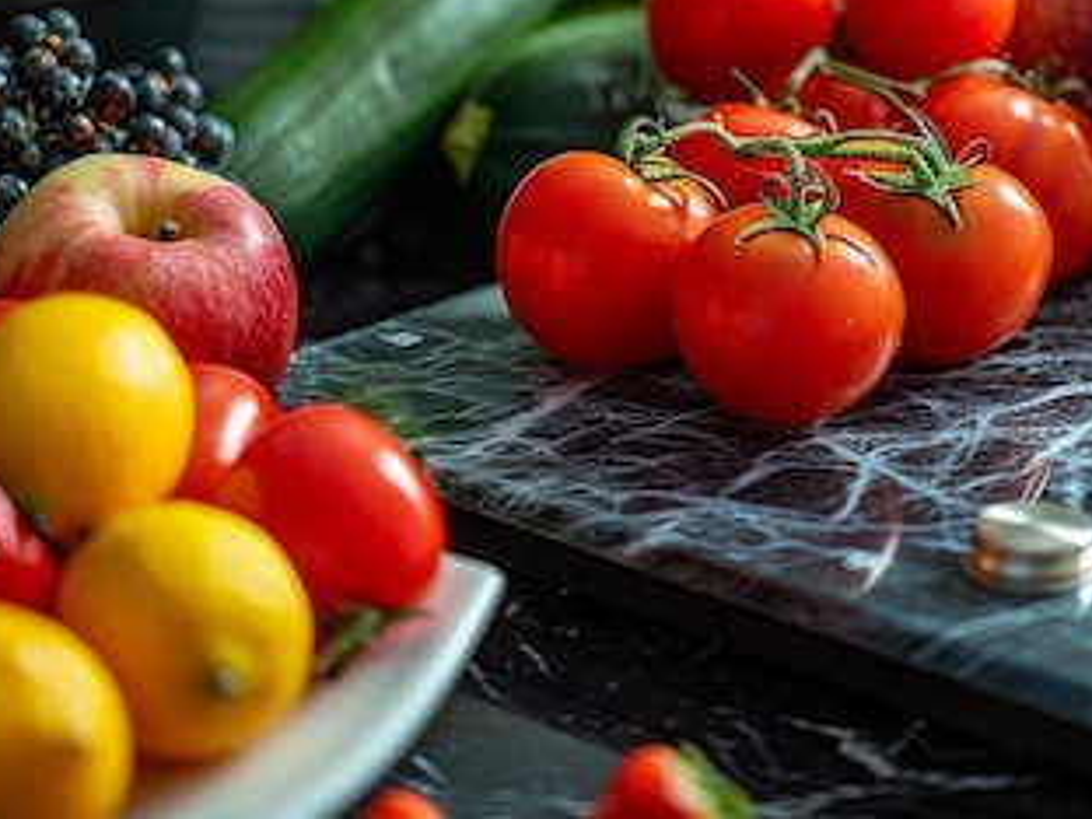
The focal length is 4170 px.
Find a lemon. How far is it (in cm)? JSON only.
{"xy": [194, 624], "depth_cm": 81.3}
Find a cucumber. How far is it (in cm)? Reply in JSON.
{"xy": [390, 61], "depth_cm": 118.8}
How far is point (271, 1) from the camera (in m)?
1.309
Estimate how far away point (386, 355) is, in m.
1.055
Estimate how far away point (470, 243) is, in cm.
119.7
